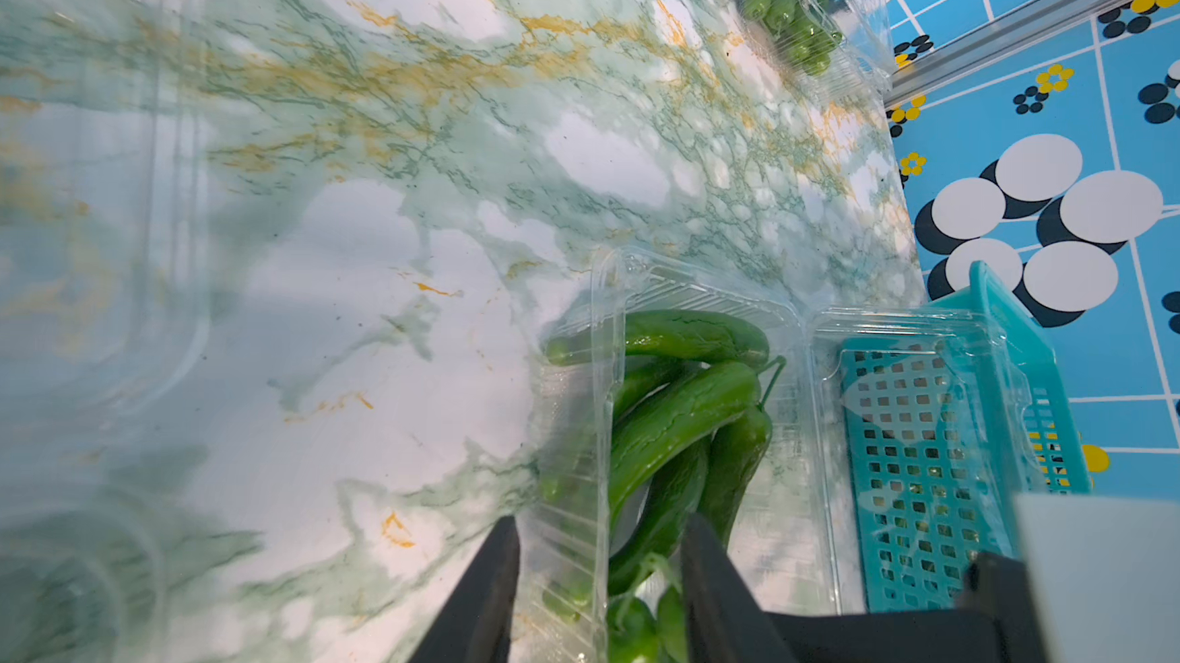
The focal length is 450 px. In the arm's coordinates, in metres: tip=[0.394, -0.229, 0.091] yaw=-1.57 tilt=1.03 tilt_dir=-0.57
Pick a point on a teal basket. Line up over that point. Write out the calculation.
Teal basket: at (954, 396)
Spot straight below the gripper: (436, 506)
Offset right in the picture ≈ 0.304 m
Offset up in the picture ≈ 0.047 m
Picture right, in the arm's axes = (cos(yaw), sin(yaw)) = (cos(-1.57), sin(-1.57)) = (0.001, -1.000)
Picture up, in the arm's axes = (-sin(yaw), cos(yaw)) = (1.000, 0.001)
Move = offset right × picture right + offset up × picture up = 0.304 × (0.001, -1.000) + 0.047 × (1.000, 0.001) = (0.047, -0.304) m
New position = tip + move = (0.394, -0.229) + (0.047, -0.304) = (0.441, -0.533) m
Distance to move = √(0.047² + (-0.304)²) = 0.308 m
Lined up already (within 0.02 m)? 0.308 ≥ 0.02, so no
